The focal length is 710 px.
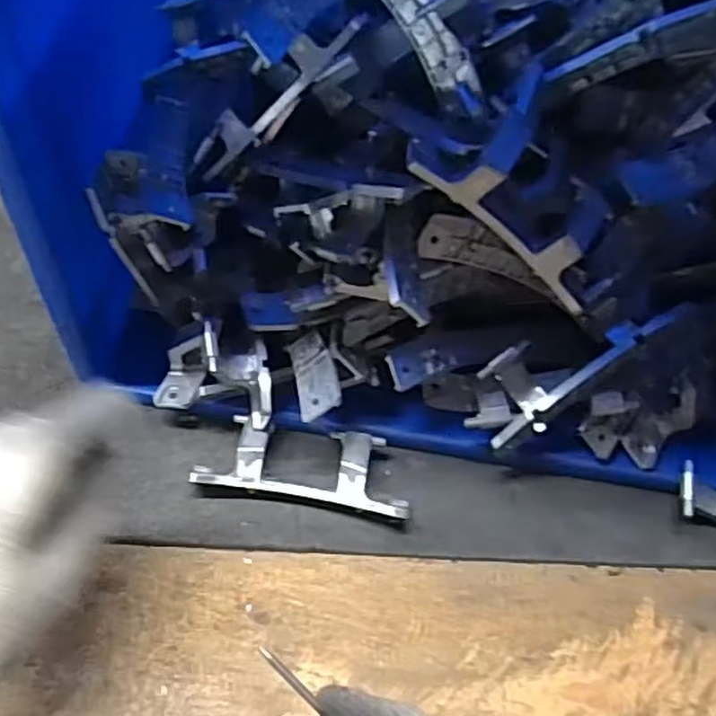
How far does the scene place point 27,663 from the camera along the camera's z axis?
414 millimetres

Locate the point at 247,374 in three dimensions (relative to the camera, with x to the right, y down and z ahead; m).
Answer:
(-0.082, 0.013, 0.500)

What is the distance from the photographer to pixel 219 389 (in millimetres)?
500

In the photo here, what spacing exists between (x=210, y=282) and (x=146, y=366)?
137 millimetres

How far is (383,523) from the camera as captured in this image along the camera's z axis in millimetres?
495

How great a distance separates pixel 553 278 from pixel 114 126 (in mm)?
310

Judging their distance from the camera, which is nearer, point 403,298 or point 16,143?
point 16,143

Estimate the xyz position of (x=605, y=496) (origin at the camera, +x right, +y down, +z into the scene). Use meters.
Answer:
(0.170, 0.101, 0.535)

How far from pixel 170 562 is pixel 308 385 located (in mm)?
154

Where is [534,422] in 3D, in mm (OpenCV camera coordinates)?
(112, 45, 495)

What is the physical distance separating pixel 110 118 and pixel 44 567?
0.316 meters

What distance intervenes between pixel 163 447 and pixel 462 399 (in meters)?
0.225

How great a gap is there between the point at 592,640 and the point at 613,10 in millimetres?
384

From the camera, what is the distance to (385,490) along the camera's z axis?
514 millimetres

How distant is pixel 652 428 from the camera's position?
53.6 cm

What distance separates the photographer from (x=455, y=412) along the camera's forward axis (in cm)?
53.9

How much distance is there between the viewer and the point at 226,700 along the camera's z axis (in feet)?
1.369

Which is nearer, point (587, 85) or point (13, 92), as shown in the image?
point (13, 92)

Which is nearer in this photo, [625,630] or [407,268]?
[407,268]

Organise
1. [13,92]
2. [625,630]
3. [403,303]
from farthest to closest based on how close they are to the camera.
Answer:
[625,630] > [403,303] > [13,92]

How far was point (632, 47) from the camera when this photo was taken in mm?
464

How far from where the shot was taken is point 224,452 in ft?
1.716

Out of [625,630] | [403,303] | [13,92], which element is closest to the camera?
[13,92]
